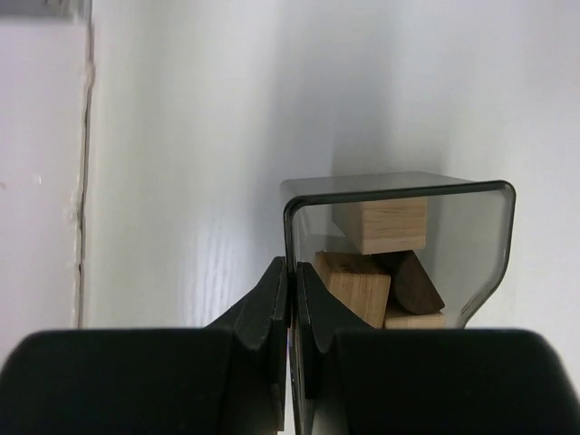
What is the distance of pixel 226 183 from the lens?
0.738ft

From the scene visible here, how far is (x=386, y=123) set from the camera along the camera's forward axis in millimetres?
208

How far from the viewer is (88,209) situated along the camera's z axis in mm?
240

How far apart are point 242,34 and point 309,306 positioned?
18.6cm

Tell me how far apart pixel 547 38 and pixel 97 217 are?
0.292 metres

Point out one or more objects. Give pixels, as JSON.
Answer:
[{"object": "tray", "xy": [399, 188]}]

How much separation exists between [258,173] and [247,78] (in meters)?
0.059

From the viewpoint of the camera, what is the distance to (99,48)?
232mm

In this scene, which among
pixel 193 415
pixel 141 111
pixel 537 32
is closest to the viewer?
pixel 193 415

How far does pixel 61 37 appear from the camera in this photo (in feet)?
0.754

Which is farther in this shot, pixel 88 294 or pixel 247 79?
pixel 88 294

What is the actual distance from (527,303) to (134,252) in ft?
0.804

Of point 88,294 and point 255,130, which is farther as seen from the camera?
point 88,294

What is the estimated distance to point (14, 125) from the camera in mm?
239

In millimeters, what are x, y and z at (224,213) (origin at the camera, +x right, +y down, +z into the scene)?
(-46, -5, 226)

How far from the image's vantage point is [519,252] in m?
0.202

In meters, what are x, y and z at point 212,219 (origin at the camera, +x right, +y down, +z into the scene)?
(-0.054, -0.001, 0.228)

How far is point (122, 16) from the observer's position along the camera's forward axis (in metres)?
0.228
